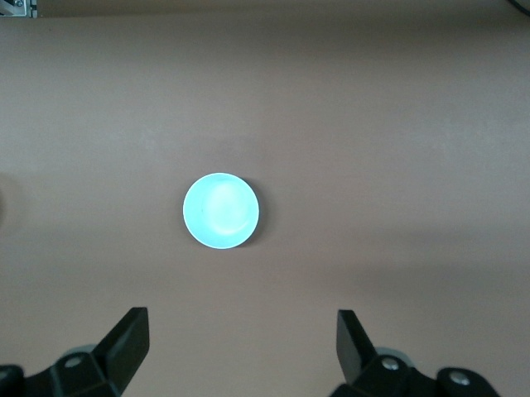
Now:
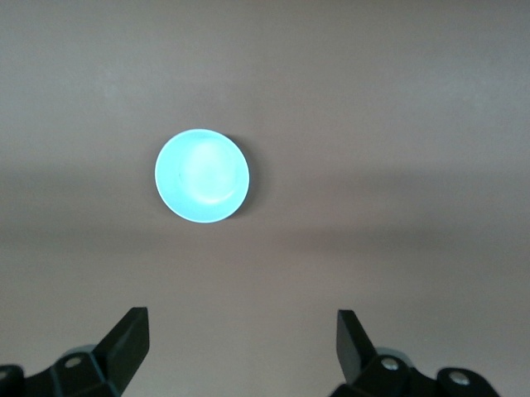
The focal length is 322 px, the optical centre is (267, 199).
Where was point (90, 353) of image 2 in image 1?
on the gripper
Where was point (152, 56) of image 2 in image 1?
[184, 118]
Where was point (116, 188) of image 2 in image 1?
[150, 221]
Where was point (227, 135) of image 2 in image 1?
[241, 177]
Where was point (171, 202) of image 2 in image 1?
[195, 231]
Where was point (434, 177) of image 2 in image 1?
[414, 211]
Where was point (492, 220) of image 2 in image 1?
[468, 248]
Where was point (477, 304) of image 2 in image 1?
[463, 326]
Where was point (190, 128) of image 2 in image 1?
[211, 172]
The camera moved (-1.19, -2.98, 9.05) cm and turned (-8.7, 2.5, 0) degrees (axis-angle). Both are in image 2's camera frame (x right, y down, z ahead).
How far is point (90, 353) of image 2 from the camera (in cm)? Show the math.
In image 1: it moves with the camera, so can't triangulate
Estimated depth ≈ 11.3 cm
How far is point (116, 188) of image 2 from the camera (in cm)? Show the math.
In image 1: (150, 221)
Lens distortion: small
Without the rotation = (150, 221) rotated by (8.7, -2.5, 0) degrees = (134, 172)
Disparity in x = 134 - 116 = 18 px
Pixels from centre = 134 - 267 = -133 px
Depth = (focal length × move right - pixels from centre × move ahead) / disparity = (322 × (-1.19) - (-133) × 9.05) / 18 = (-383.18 - (-1203.65)) / 18 = 820.47 / 18 = 45.6 cm
